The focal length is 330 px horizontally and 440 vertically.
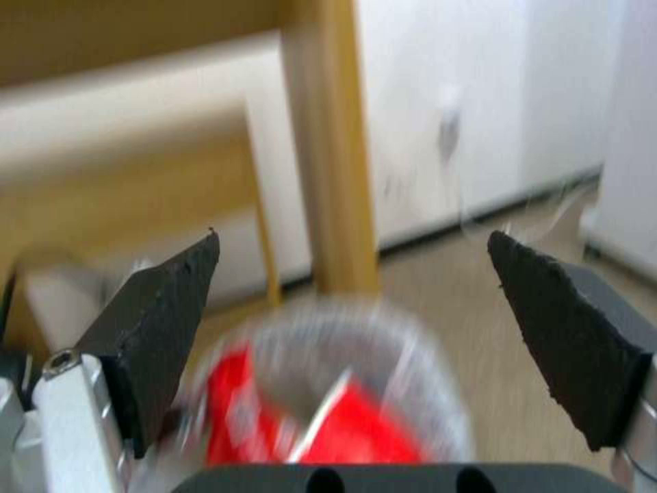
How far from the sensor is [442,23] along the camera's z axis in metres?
0.96

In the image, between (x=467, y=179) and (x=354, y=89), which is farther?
(x=467, y=179)

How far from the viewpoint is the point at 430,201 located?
3.614 ft

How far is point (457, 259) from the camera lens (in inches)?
44.69

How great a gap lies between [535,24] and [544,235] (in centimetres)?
51.8

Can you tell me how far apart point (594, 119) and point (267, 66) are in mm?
1154

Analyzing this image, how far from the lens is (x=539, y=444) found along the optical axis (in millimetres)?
621

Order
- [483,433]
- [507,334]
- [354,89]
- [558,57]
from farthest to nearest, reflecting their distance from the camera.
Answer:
[558,57]
[507,334]
[483,433]
[354,89]

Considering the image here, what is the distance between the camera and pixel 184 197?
44.3 centimetres

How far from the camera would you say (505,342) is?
832 mm

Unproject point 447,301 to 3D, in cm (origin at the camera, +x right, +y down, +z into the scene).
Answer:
(35.5, 12.2, 99.7)

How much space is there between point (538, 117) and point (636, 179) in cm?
38.8

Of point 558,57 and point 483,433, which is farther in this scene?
point 558,57

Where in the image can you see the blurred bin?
(410, 370)

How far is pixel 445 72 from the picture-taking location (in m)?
1.00

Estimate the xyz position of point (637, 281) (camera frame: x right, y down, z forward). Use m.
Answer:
(0.821, 0.067, 0.876)

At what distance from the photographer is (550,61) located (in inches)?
42.41

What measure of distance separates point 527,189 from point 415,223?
444 millimetres
